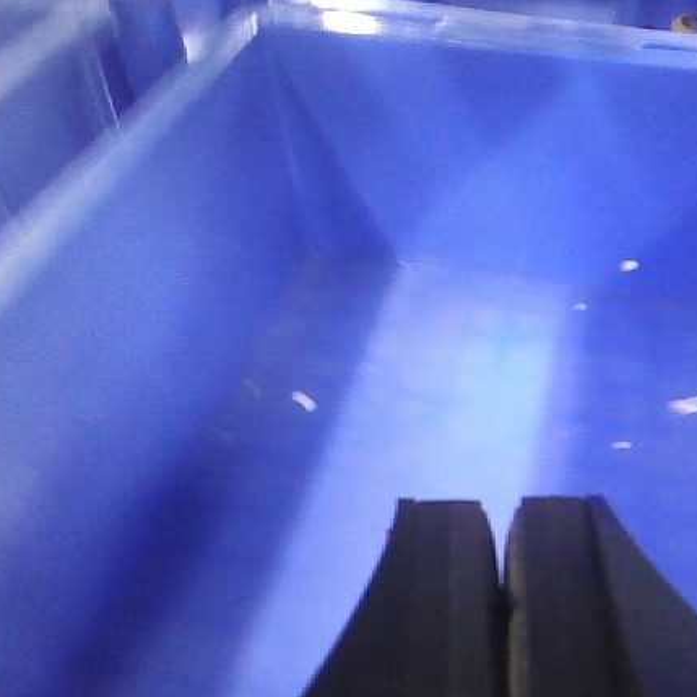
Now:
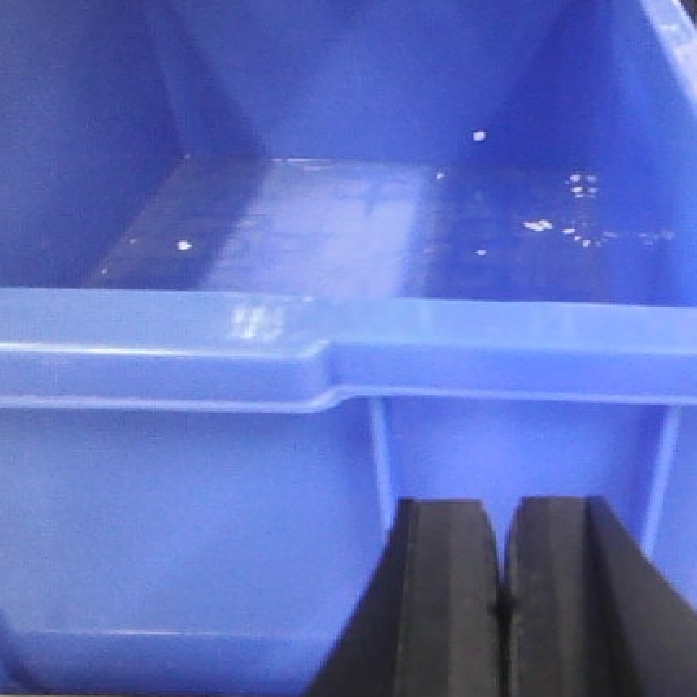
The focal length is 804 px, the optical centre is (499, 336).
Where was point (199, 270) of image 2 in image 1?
[318, 444]
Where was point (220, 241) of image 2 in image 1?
[342, 396]
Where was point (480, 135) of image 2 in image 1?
[631, 265]
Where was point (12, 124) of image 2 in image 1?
[129, 336]
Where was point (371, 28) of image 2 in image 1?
[522, 151]
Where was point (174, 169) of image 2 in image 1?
[297, 273]
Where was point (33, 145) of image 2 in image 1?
[151, 344]
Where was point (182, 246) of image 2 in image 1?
[302, 402]
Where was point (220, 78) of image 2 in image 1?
[350, 184]
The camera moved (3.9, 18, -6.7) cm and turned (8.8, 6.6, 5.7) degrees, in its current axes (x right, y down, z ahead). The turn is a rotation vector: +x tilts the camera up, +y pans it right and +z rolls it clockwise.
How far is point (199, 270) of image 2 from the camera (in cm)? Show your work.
Match in image 1: (318, 444)
Lens distortion: small
With the camera's turn undone = (318, 444) rotated by (-8.8, -6.6, -5.7) degrees = (228, 603)
Parallax in y = 603 - 270 = 333 px
Pixels from centre = 603 - 336 = 267 px
Depth = (focal length * move down - pixels from centre * move ahead) / parallax = (804 * 18 - 267 * (-6.7)) / 333 = (14472 - (-1788.9)) / 333 = 16260.9 / 333 = 48.8 cm
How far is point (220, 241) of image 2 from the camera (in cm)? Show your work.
Match in image 1: (342, 396)
Lens distortion: small
With the camera's turn undone = (342, 396) rotated by (-8.8, -6.6, -5.7) degrees = (251, 547)
Parallax in y = 547 - 241 = 306 px
Pixels from centre = 547 - 336 = 211 px
Depth = (focal length * move down - pixels from centre * move ahead) / parallax = (804 * 18 - 211 * (-6.7)) / 306 = (14472 - (-1413.7)) / 306 = 15885.7 / 306 = 51.9 cm
